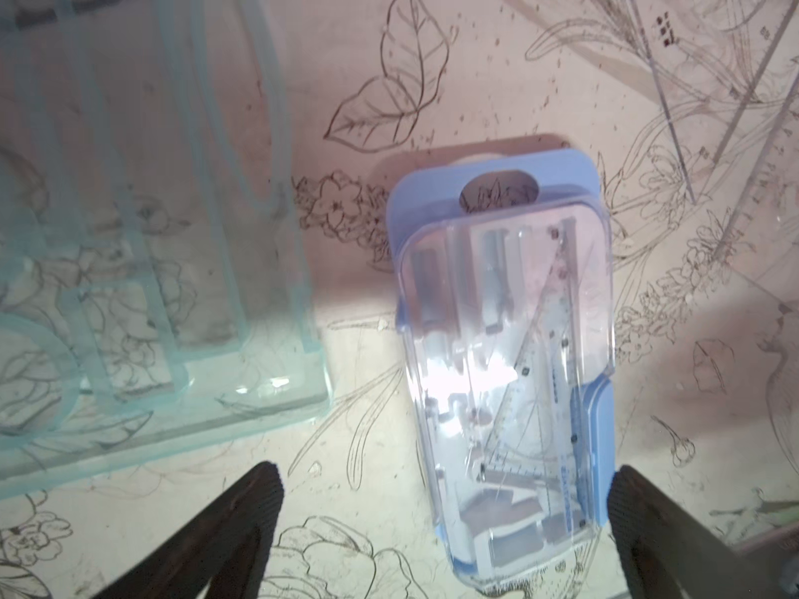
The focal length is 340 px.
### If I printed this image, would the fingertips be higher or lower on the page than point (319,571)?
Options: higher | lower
higher

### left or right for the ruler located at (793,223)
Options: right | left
right

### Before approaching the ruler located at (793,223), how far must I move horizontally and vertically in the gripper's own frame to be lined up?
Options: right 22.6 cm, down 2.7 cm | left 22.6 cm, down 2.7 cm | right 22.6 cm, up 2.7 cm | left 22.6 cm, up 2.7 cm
right 22.6 cm, up 2.7 cm

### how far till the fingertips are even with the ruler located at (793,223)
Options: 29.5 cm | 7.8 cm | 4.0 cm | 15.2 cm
15.2 cm

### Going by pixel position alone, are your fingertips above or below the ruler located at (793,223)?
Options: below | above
below

